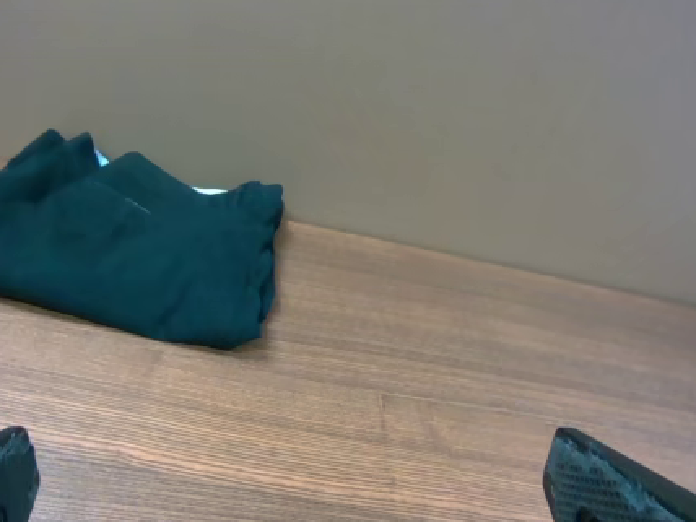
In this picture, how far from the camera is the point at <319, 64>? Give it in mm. Roughly 536 mm
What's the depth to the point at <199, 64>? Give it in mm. Roughly 528 mm
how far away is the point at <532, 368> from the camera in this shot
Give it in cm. Roughly 48.3 cm
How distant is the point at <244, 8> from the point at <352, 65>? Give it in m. Roughly 0.118 m
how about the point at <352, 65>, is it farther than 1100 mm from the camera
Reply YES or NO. NO
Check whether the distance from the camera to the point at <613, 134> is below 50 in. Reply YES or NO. YES
